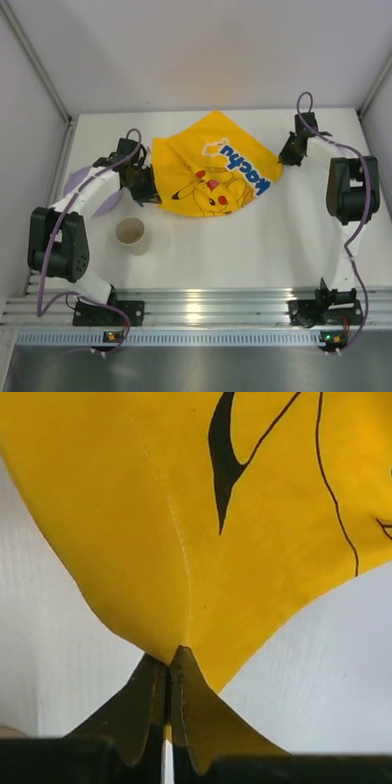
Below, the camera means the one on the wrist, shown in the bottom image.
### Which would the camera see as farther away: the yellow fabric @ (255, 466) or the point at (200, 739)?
the yellow fabric @ (255, 466)

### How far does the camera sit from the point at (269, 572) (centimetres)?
24.1 centimetres

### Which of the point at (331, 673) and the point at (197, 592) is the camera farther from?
the point at (331, 673)

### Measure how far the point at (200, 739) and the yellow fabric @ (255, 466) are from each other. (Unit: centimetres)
15.8 centimetres

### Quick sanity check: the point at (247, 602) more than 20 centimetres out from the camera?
yes

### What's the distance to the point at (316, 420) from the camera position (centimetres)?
21.0 centimetres

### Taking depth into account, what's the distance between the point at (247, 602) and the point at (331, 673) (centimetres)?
11.7 centimetres

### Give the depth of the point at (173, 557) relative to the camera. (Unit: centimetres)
20.4 centimetres

